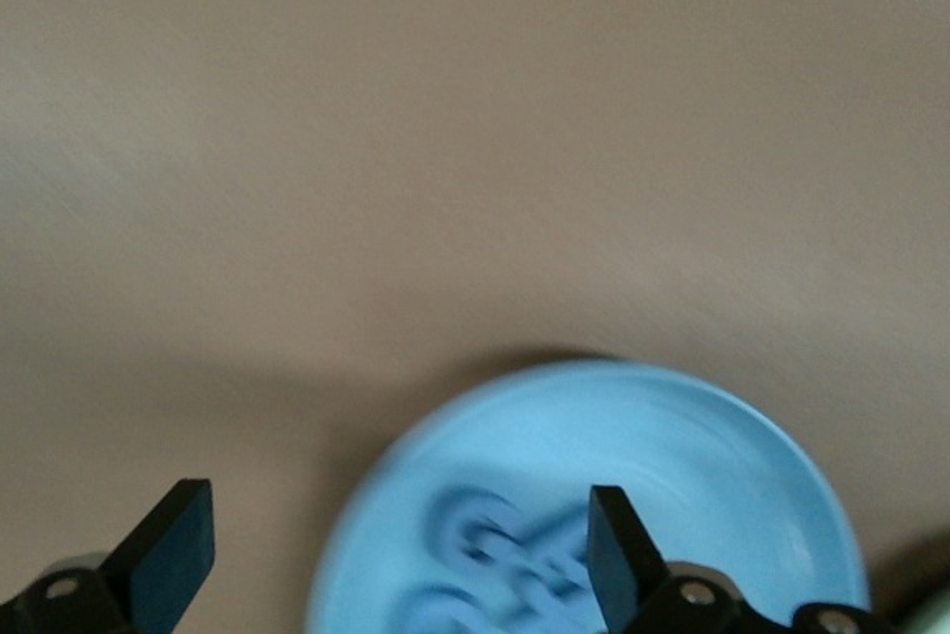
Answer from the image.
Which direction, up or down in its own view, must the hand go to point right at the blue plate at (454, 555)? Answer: It has to go down to point at the blue plate at (454, 555).
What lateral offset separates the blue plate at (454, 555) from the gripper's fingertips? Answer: 1.5 centimetres right or so.
